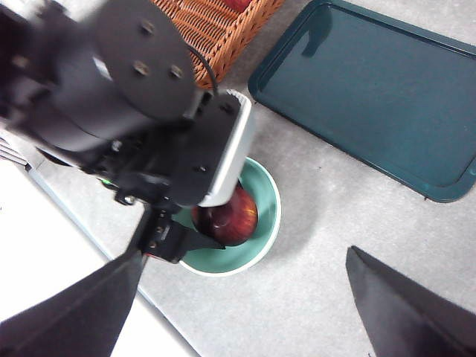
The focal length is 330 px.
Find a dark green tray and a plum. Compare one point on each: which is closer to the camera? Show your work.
Dark green tray: at (372, 97), depth ~ 36.4 cm
Plum: at (227, 217), depth ~ 30.6 cm
Compare the depths: 30.6 < 36.4
Closer: plum
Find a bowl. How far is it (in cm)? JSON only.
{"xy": [262, 190], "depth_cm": 33.3}
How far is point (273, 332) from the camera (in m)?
0.320
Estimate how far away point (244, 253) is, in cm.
32.4
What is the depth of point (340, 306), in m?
0.310
